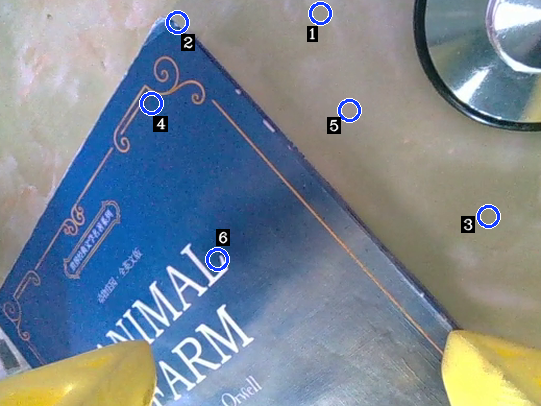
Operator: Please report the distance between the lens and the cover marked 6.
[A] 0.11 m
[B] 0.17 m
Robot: [A] 0.11 m
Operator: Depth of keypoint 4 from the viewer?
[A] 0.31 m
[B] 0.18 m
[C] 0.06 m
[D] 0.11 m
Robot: [D] 0.11 m
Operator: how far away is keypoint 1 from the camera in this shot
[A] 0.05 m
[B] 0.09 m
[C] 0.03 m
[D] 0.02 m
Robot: [B] 0.09 m
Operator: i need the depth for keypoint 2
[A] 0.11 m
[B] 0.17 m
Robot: [A] 0.11 m
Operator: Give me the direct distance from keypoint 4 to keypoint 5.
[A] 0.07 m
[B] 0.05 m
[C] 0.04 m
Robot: [B] 0.05 m
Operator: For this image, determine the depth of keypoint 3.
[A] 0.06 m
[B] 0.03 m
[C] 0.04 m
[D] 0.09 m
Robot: [D] 0.09 m
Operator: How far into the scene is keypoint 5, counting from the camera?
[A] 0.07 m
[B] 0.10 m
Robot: [B] 0.10 m
